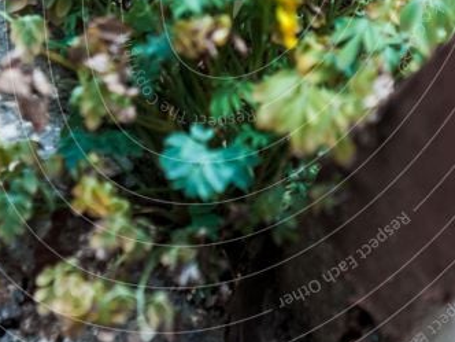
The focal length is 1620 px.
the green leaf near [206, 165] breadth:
3.3 centimetres
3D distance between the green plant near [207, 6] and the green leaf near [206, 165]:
5.7 centimetres
